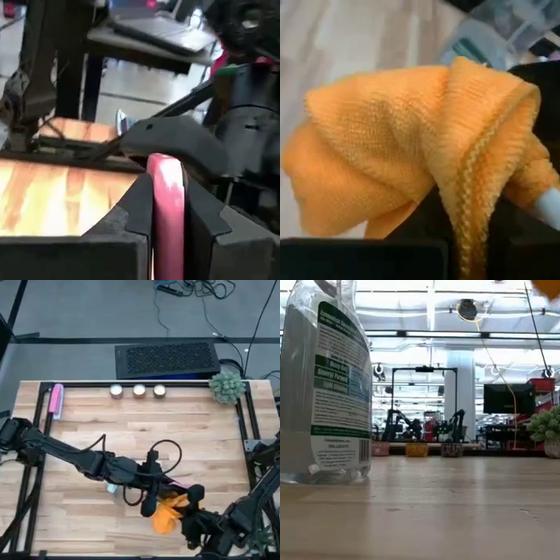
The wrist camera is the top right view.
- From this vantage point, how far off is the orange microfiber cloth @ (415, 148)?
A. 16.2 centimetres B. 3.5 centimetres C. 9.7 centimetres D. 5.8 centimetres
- C. 9.7 centimetres
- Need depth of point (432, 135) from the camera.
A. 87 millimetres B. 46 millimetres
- A. 87 millimetres
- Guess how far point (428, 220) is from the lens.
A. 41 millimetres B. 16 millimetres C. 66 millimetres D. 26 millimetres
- C. 66 millimetres
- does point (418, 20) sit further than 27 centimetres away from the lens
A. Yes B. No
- A. Yes
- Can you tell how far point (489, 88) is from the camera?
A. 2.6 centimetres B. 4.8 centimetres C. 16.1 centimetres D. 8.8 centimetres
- D. 8.8 centimetres
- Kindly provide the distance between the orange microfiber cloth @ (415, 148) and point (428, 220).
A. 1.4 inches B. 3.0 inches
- A. 1.4 inches
